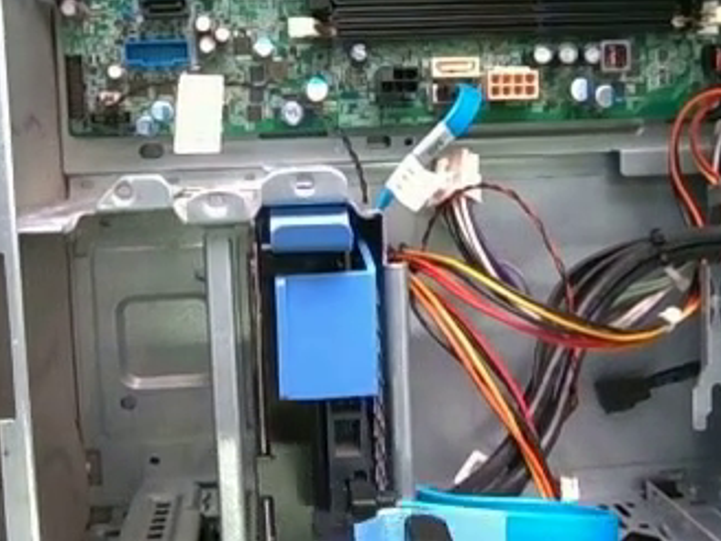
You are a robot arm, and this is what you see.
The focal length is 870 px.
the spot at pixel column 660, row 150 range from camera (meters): 0.33
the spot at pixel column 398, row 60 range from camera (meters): 0.31
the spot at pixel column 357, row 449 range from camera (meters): 0.19
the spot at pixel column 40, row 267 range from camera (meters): 0.28
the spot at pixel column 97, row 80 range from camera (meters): 0.30
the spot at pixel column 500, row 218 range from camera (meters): 0.34
